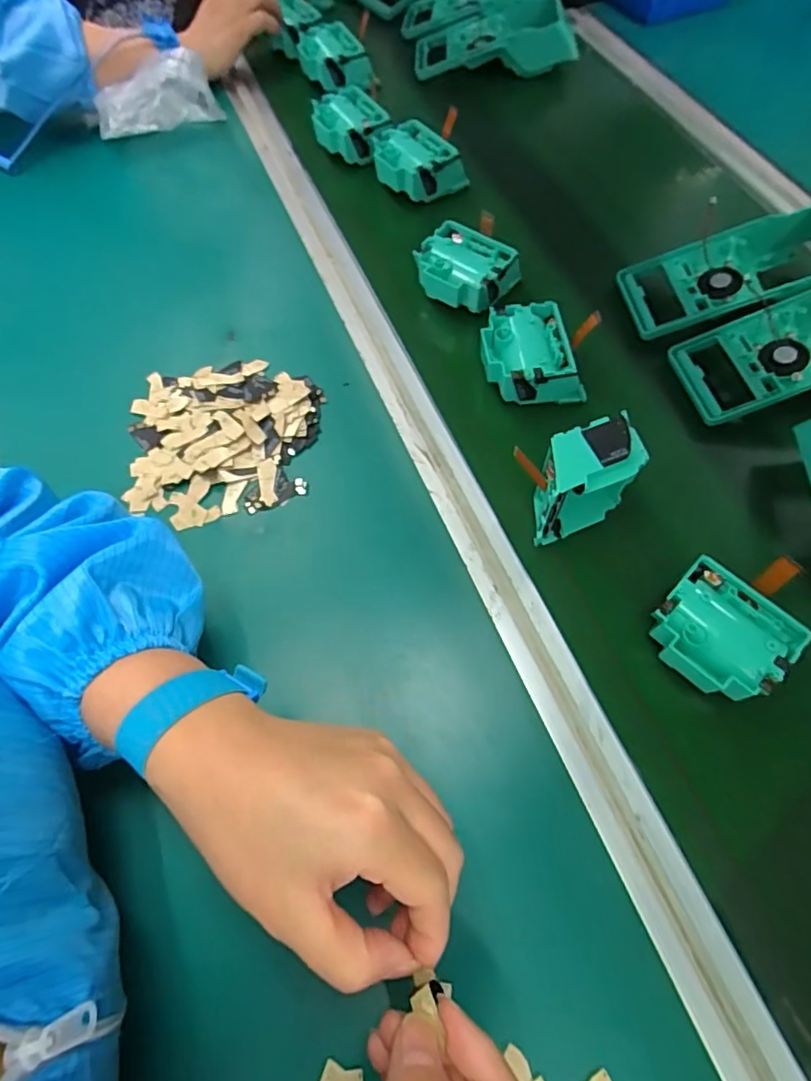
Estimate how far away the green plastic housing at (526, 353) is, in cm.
45.5
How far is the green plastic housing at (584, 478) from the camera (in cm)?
38.2
